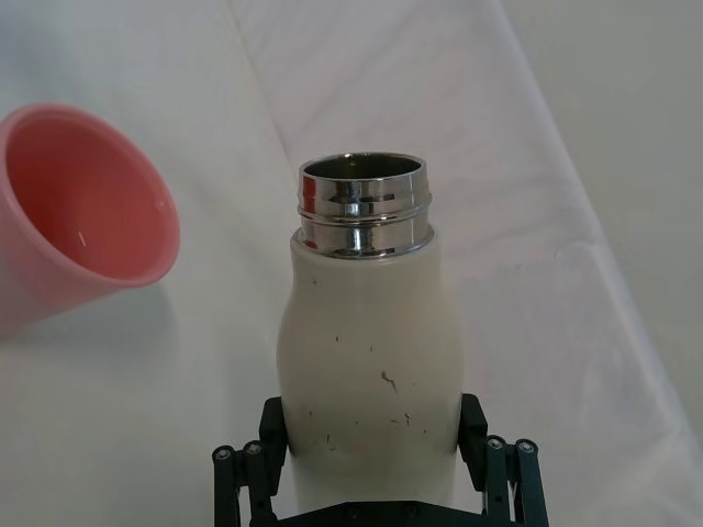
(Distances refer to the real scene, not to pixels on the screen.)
Q1. I'm wondering how far the spot at pixel x=500, y=256 is from the spot at pixel x=571, y=452. Round it. Don't use digits.
A1. twenty-three centimetres

Q2. I need the actual distance from the spot at pixel x=68, y=382 to the spot at pixel x=422, y=37, not the on-screen one. Round it. Don't use digits.
A2. forty-nine centimetres

Q3. Could you estimate how much farther the spot at pixel x=621, y=170 is from the camera than the spot at pixel x=580, y=362? Round it. Don't use digits.
A3. seven centimetres

Q4. What distance separates the spot at pixel x=500, y=256 from the camera? Round it. Don't use digits.
A4. forty-eight centimetres

